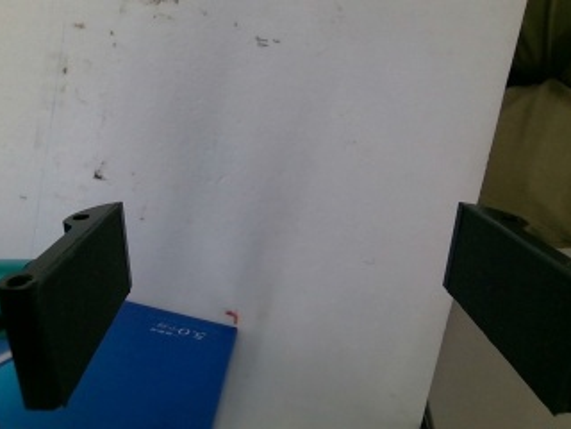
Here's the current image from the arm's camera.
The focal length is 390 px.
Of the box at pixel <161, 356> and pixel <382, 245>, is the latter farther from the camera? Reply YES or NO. YES
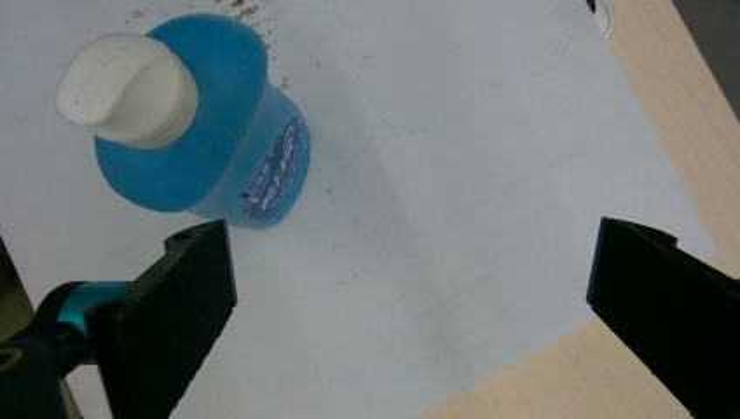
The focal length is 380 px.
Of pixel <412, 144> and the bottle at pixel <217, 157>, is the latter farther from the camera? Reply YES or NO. NO
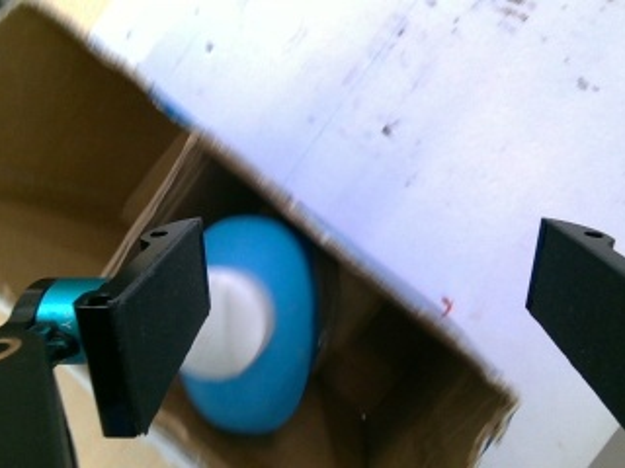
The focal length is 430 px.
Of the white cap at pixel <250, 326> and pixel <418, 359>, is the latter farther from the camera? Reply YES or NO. YES
